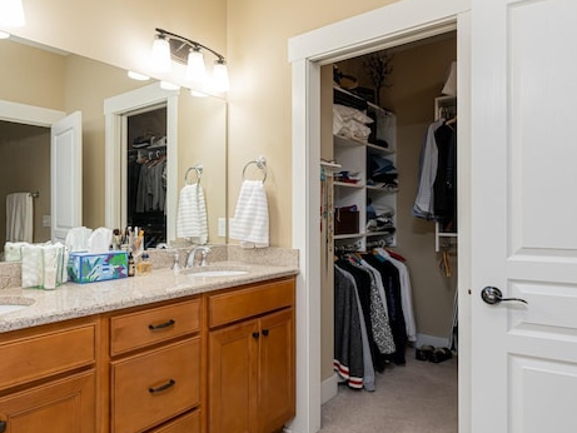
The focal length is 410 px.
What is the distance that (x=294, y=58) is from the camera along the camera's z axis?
88.7 inches

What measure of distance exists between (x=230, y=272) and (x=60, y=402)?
1.10 m

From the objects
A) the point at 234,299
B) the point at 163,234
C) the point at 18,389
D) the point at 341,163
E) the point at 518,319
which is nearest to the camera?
the point at 18,389

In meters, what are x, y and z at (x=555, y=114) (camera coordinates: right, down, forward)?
(0.90, -0.34, 1.44)

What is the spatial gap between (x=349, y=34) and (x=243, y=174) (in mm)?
961

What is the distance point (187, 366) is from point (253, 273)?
0.56 metres

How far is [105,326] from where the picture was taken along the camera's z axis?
1.35 meters

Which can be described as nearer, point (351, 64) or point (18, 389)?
point (18, 389)

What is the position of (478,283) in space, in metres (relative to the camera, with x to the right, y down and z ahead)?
(0.70, 0.25, 1.55)

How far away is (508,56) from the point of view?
151 cm

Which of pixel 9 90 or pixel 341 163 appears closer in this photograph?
pixel 9 90

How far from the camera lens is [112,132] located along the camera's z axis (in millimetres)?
2066

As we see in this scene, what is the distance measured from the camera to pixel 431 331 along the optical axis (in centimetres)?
372

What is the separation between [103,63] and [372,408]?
2476 millimetres

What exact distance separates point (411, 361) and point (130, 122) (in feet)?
9.25

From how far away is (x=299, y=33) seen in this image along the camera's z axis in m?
2.26

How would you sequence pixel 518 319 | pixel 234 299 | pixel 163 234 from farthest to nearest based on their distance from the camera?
pixel 163 234 → pixel 234 299 → pixel 518 319

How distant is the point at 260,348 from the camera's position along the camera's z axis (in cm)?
200

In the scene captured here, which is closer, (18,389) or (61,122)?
(18,389)

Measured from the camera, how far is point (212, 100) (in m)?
2.54

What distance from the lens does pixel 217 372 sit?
1759mm

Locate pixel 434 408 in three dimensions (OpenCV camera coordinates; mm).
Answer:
(906, 1193, 2563)

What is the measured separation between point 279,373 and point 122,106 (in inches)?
63.0
